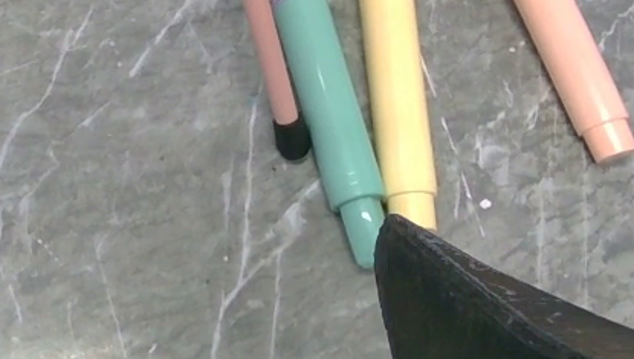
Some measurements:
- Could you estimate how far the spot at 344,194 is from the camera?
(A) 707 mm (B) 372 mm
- (B)
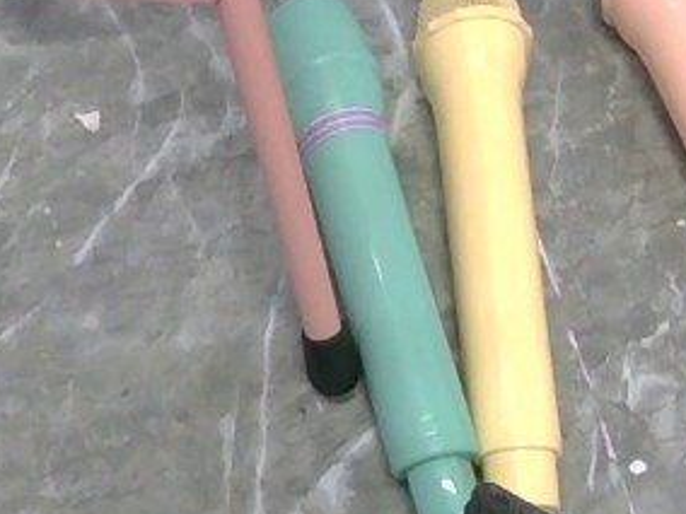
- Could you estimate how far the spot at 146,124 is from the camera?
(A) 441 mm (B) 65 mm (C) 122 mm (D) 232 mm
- (A)
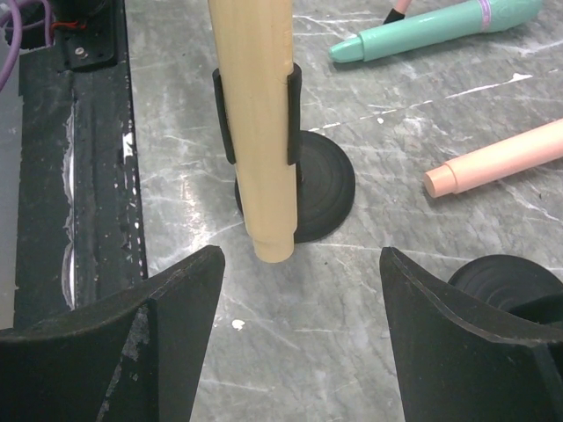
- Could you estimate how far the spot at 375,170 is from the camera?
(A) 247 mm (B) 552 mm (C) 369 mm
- (C)
